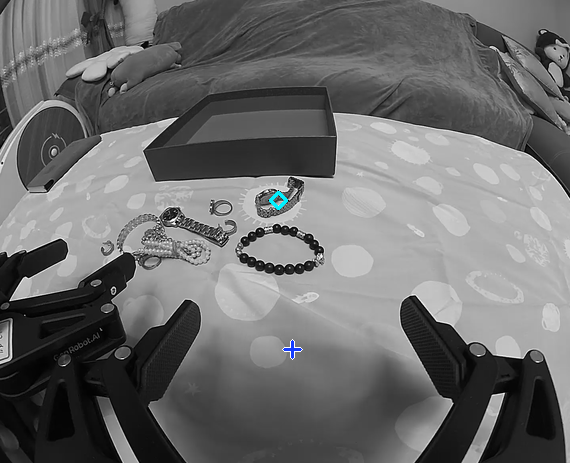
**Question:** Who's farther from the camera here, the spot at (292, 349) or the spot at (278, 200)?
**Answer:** The farther one is the spot at (278, 200).

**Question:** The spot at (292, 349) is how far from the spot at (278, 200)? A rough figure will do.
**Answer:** They're about 154 millimetres apart.

